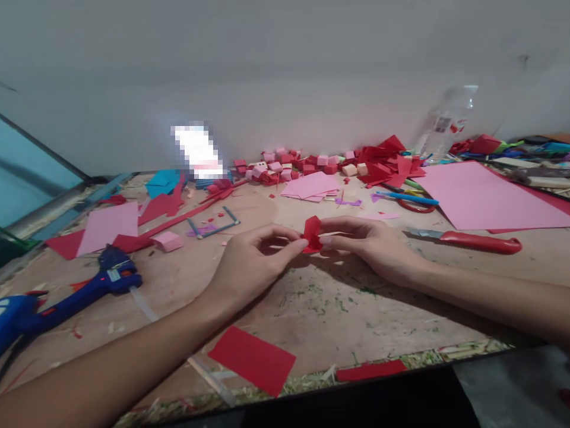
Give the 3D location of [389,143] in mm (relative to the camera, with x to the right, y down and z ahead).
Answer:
(293, -262, 487)

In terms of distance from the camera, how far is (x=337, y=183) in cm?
45.4

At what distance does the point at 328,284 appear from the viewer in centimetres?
24.7

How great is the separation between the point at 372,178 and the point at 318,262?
1.073 feet

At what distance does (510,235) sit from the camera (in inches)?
10.60

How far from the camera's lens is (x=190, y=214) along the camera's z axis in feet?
1.386

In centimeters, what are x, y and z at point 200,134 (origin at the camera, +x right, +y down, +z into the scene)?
(-22.2, -28.4, 54.4)

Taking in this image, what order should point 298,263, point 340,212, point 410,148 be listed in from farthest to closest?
point 410,148 → point 340,212 → point 298,263

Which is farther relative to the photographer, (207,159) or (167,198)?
(207,159)

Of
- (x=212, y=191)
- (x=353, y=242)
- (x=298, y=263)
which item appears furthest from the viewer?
(x=212, y=191)

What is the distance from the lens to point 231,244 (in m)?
0.217

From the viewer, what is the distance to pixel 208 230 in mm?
366

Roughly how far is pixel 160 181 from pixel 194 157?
12.2 cm

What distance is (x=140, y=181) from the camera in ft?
1.885

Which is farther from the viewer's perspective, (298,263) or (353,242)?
(298,263)

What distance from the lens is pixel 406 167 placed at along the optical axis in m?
0.453

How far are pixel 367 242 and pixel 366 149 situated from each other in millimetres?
427

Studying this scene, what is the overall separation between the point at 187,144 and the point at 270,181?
0.274 meters

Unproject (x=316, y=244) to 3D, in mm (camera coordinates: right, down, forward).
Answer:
(46, 58, 261)

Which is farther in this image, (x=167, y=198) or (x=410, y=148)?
(x=410, y=148)

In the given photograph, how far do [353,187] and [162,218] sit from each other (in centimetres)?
42.3

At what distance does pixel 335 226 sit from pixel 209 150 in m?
0.470

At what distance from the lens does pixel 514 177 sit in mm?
383
